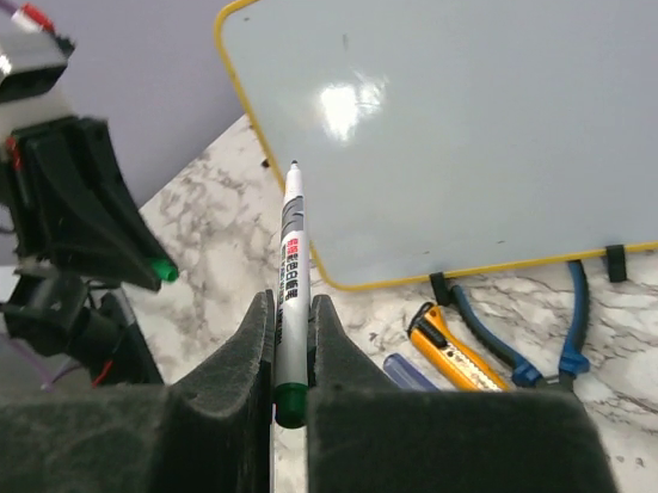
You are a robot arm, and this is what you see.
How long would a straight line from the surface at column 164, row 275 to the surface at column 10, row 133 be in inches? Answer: 5.2 inches
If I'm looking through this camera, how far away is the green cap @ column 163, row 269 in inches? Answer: 12.7 inches
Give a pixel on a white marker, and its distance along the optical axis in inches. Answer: column 290, row 266, 6.1 inches
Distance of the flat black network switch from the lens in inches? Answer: not found
